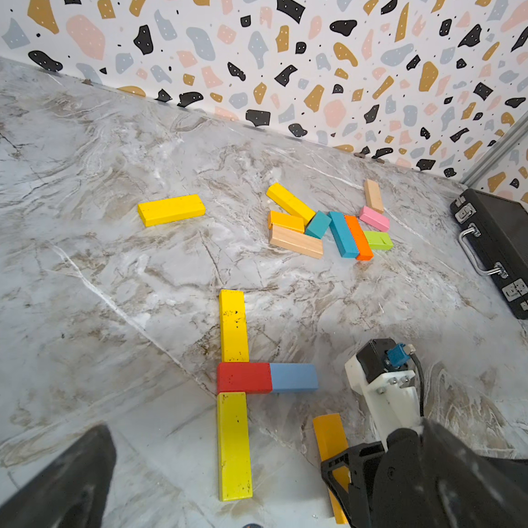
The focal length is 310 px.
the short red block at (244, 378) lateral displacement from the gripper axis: left: 2.3 cm
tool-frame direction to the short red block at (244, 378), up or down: down
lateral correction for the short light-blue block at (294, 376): right
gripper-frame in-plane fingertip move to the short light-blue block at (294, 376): right: 3.4 cm, down: 18.5 cm
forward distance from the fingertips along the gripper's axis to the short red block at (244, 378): 18.8 cm
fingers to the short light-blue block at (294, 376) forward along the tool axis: 20.4 cm
